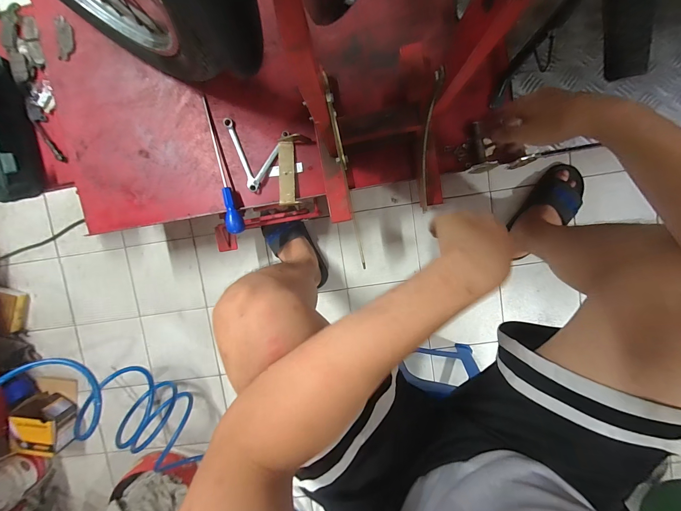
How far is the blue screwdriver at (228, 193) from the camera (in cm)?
58.5
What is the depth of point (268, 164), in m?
0.587
